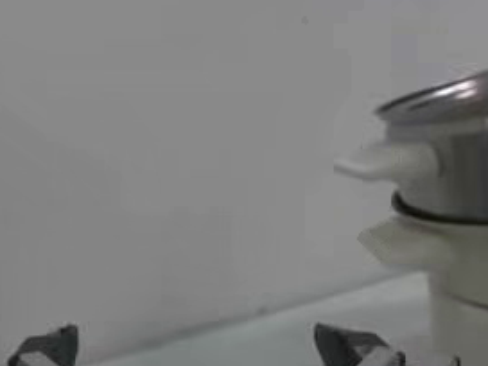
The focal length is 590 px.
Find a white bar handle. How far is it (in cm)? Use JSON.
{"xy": [390, 160], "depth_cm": 37.9}
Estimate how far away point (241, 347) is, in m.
0.64
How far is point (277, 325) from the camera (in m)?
0.67
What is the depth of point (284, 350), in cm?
60.1
